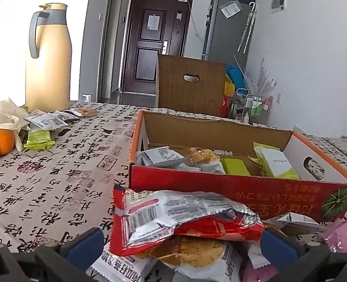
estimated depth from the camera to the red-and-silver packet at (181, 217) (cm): 19
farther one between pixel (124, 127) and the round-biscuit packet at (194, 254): pixel (124, 127)
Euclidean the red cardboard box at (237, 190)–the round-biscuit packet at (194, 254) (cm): 11
